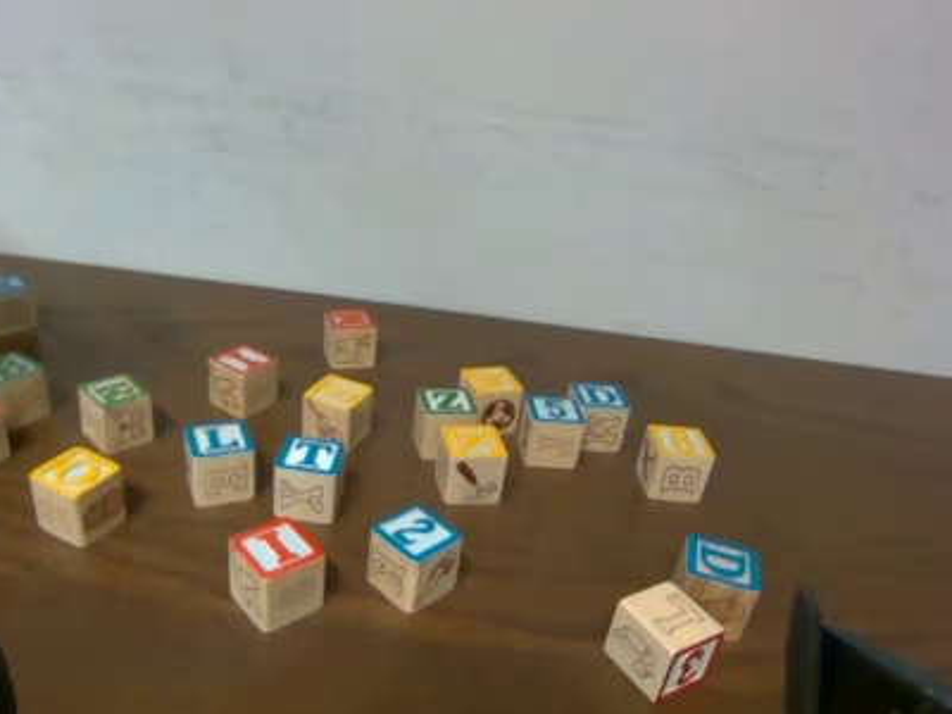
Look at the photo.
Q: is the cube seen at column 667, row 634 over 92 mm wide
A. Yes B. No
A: B
